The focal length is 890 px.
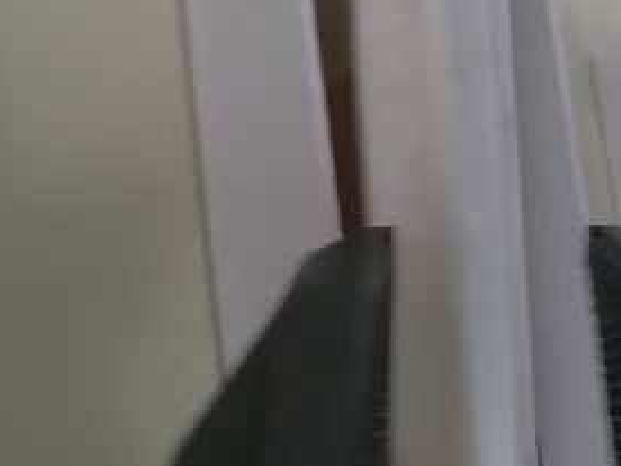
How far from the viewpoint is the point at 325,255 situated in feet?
0.316

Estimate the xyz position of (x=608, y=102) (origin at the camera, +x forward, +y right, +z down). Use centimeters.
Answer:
(31.1, 10.8, -4.7)

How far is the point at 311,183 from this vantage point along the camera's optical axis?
0.392ft

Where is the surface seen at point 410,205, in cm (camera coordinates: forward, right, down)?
(12.2, 1.4, -0.4)

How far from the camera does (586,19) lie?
1.018 ft

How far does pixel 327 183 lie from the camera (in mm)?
119

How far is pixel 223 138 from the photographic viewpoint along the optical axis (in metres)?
0.124

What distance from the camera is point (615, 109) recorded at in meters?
0.310

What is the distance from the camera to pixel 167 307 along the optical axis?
120 mm

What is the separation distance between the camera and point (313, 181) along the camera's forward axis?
11.9 cm

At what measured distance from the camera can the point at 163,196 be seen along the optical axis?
0.122 m

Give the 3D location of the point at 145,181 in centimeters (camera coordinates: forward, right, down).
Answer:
(12.0, -2.2, -0.7)

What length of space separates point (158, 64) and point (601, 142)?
22.3 cm
